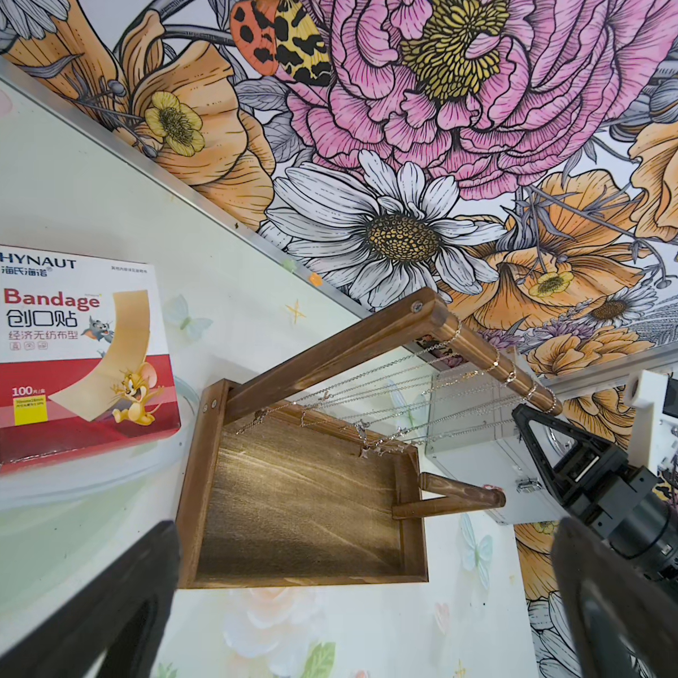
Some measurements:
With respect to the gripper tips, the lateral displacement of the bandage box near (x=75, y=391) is 19 cm to the left.
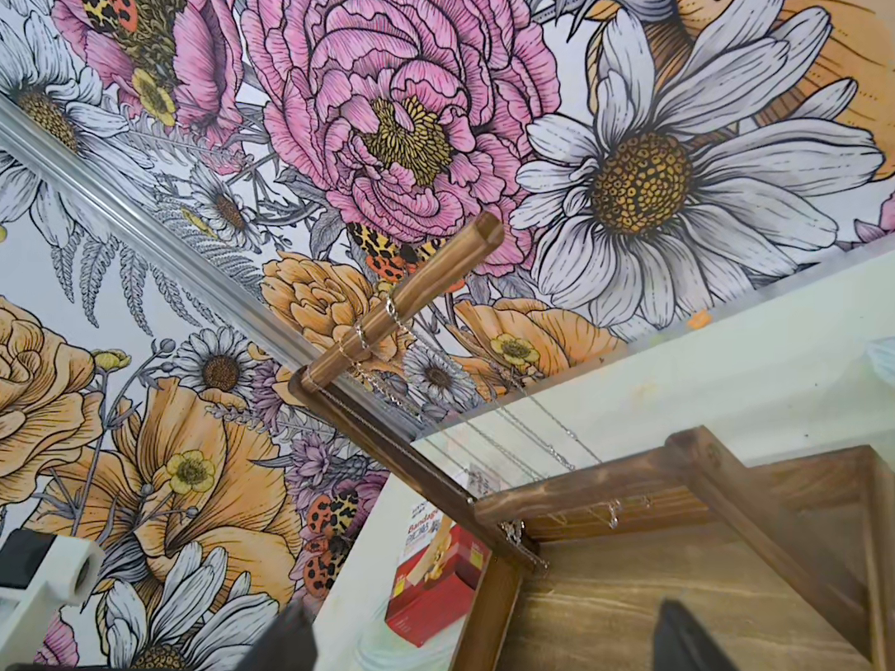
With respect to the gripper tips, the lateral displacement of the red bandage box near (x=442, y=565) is 4 cm to the left.
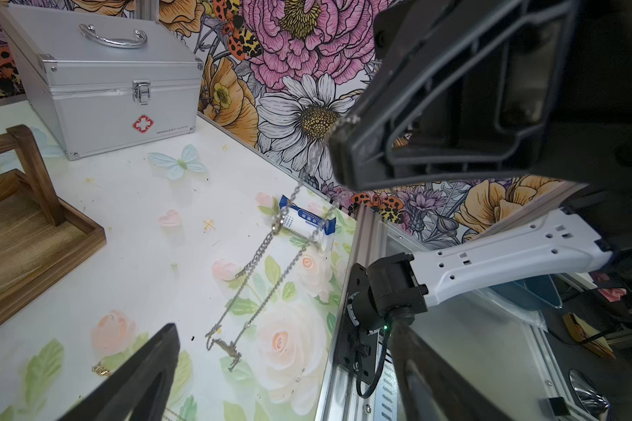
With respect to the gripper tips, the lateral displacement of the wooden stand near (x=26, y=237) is 35 cm to the left.
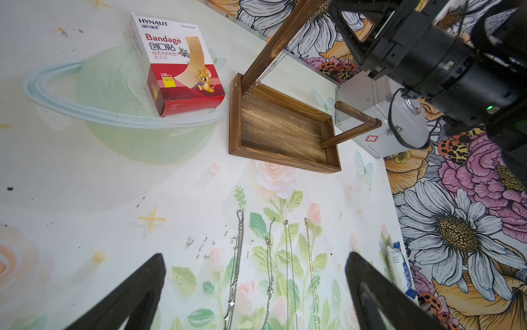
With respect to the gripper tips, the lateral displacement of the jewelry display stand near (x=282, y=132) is 6 cm to the right.
